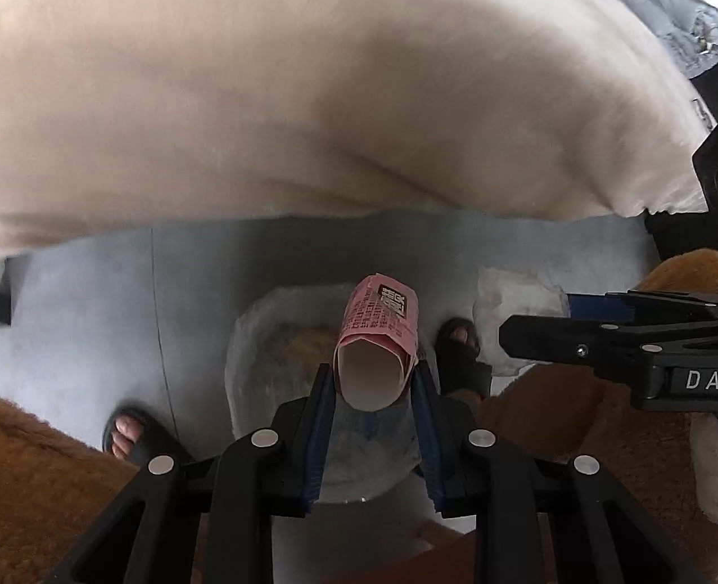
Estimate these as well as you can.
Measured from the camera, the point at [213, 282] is 49.2 cm away.
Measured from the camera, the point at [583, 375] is 26.6 cm away.
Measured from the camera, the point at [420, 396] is 10.1 cm away.
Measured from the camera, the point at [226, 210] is 20.2 cm away.
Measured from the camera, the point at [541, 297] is 14.8 cm away.
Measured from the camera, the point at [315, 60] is 11.1 cm away.
